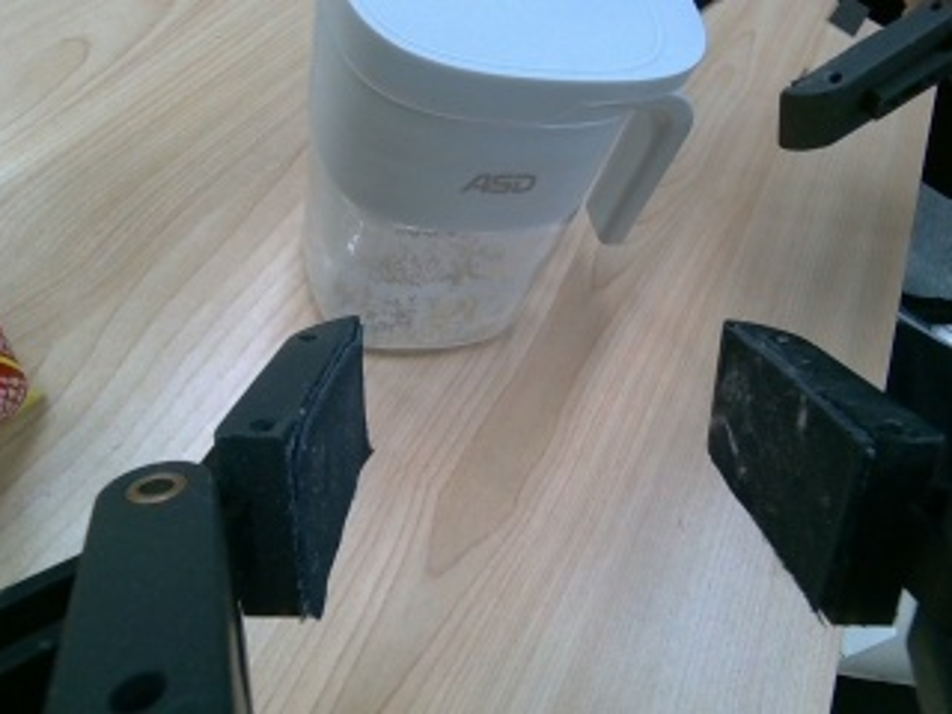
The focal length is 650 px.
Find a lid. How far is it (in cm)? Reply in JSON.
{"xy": [513, 60], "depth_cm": 13.9}
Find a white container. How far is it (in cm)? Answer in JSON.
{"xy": [501, 111], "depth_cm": 14.4}
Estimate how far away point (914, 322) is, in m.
1.269
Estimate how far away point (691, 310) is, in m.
0.264
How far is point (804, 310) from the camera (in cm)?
28.2
